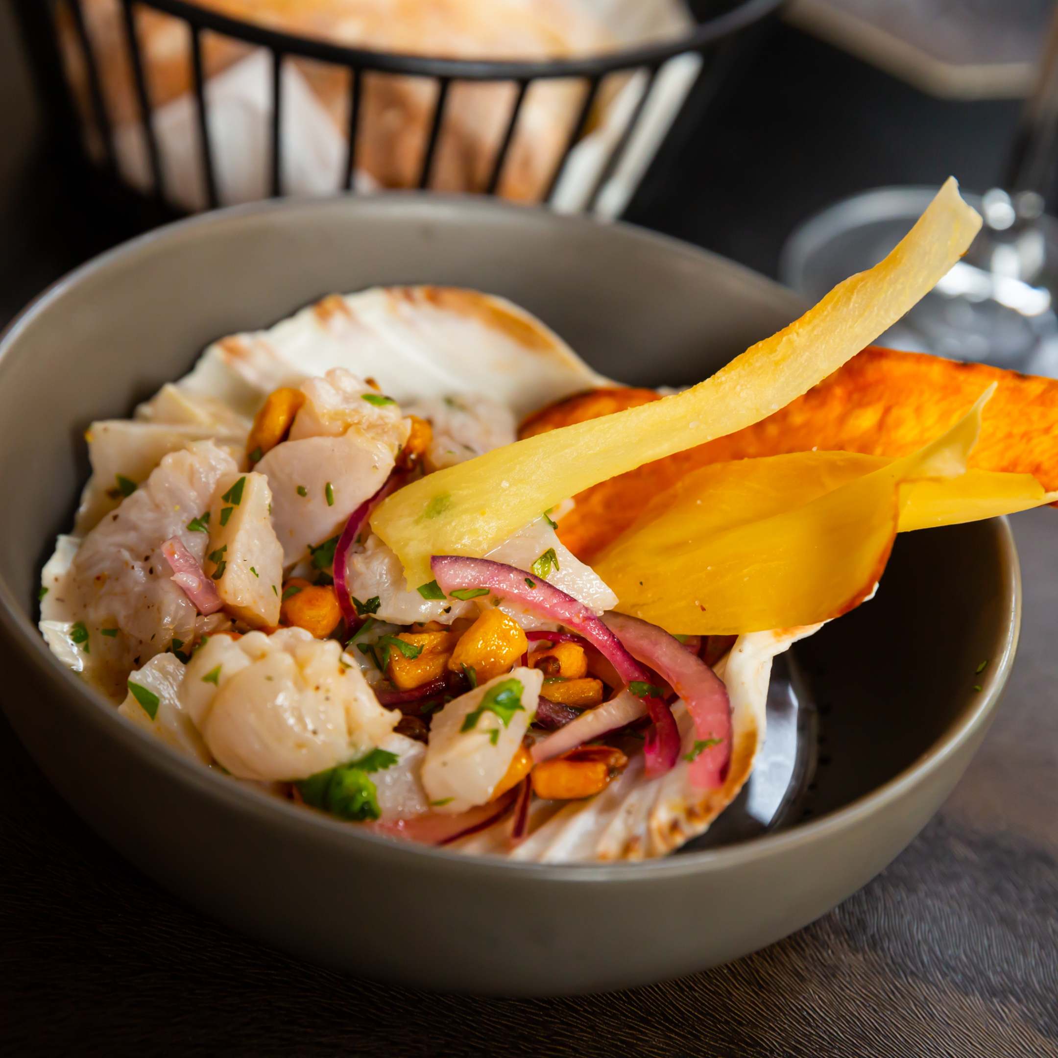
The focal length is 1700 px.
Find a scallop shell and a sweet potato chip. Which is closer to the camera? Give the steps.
Scallop shell: pixel (664, 796), depth ≈ 25.5 cm
Sweet potato chip: pixel (676, 417), depth ≈ 28.1 cm
Depths: 25.5 < 28.1
Answer: scallop shell
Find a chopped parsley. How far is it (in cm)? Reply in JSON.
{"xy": [348, 787], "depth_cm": 25.2}
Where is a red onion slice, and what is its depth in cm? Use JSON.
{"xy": [569, 618], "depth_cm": 28.1}
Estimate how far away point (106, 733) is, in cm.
23.4
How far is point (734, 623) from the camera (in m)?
0.28
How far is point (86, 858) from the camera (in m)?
0.27
